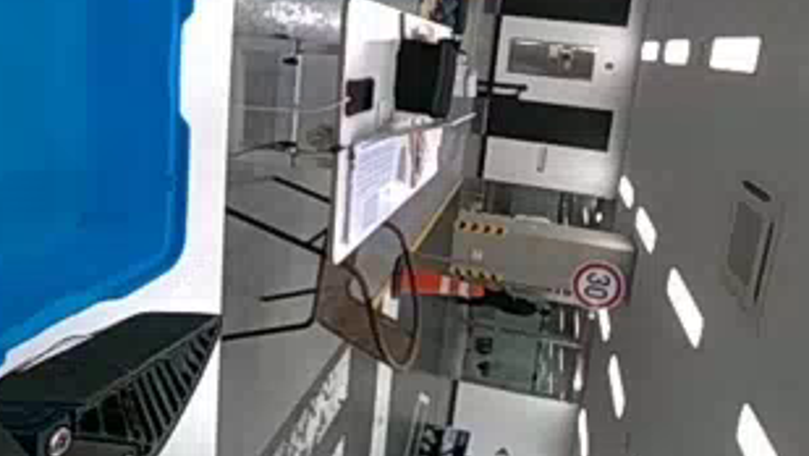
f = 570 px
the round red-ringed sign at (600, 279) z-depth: 4.922 m
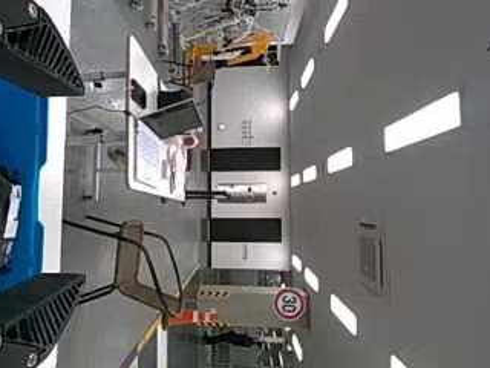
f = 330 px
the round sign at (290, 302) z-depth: 4.694 m
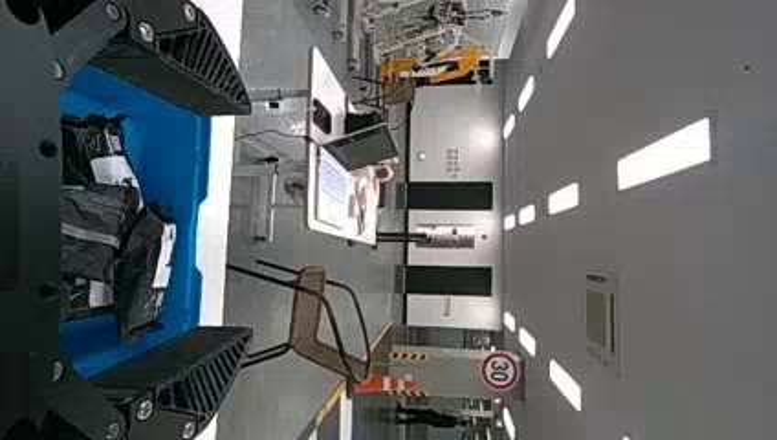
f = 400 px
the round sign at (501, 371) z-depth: 4.655 m
